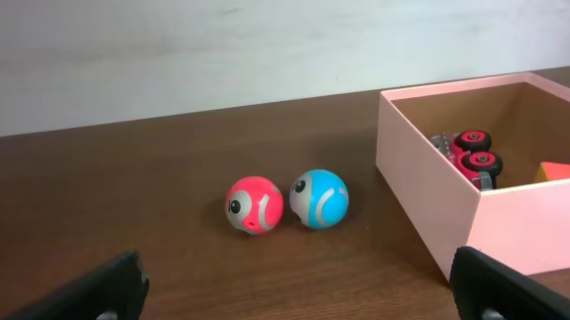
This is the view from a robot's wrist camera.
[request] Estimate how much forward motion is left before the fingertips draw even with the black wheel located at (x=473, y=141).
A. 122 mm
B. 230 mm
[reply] B
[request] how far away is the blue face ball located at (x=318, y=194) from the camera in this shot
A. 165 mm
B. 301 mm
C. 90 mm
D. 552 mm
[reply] B
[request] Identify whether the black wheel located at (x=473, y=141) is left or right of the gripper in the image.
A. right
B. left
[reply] A
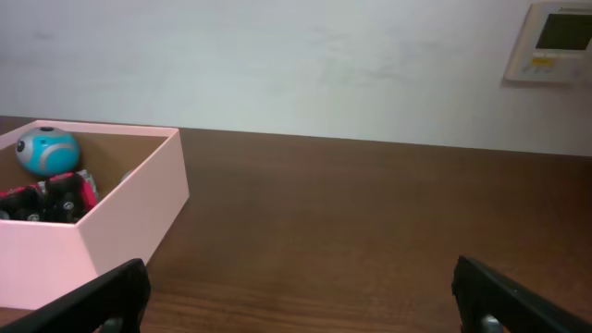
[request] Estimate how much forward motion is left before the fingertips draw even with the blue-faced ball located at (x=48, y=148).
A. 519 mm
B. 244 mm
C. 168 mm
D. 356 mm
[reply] B
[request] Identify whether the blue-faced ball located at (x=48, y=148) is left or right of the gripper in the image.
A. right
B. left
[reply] B
